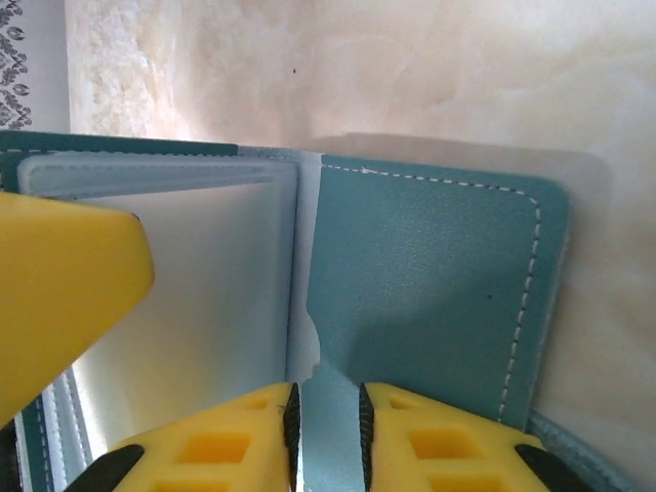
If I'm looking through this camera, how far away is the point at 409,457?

60 millimetres.

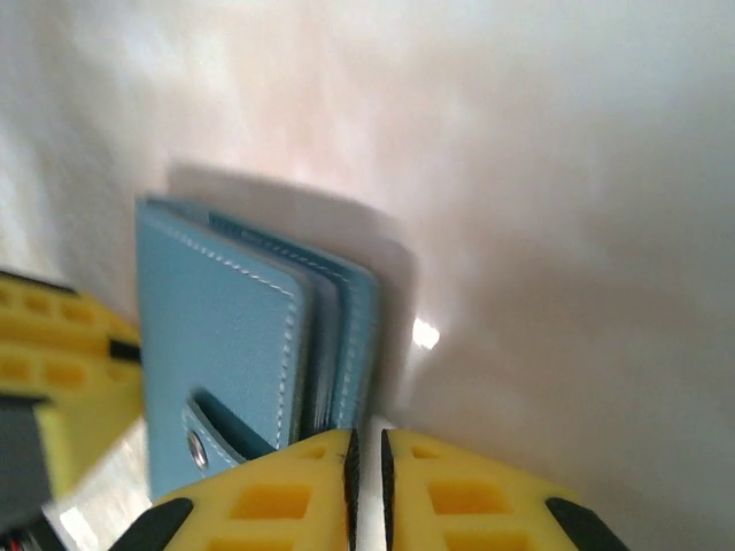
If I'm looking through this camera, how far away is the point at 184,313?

109 millimetres.

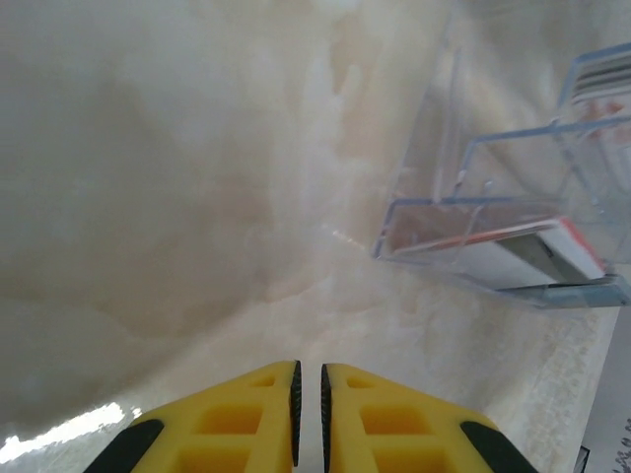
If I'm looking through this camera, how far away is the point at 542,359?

331 millimetres.

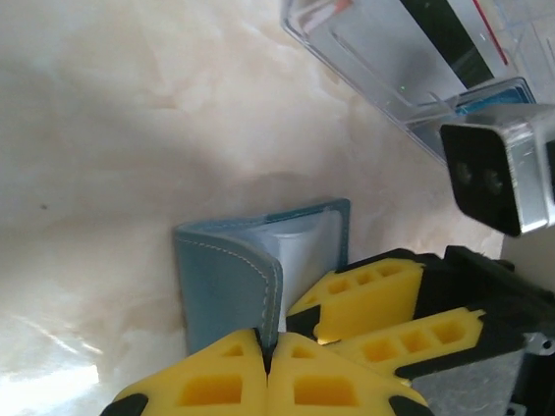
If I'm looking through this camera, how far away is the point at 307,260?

175 millimetres.

